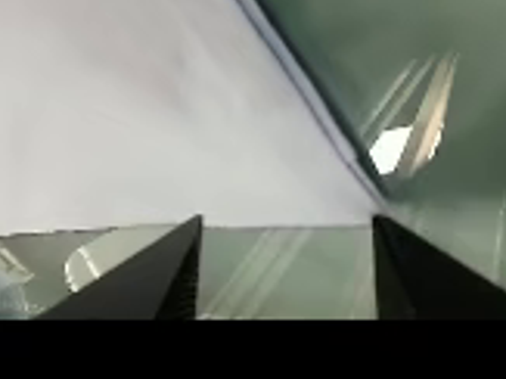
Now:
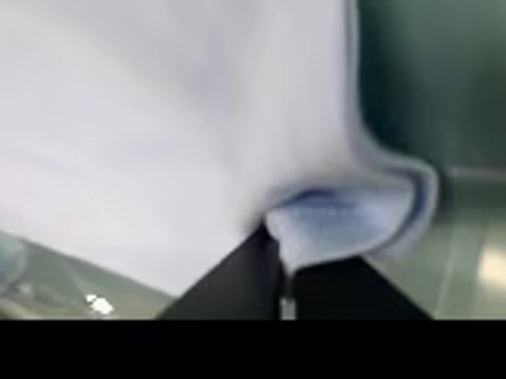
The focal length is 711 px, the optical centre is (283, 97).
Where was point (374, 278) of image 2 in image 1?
on the gripper
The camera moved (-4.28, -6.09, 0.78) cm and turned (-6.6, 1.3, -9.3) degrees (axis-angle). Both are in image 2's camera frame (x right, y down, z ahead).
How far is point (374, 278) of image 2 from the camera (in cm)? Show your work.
Same point in image 1: it moves with the camera, so can't triangulate
Depth ≈ 14.9 cm
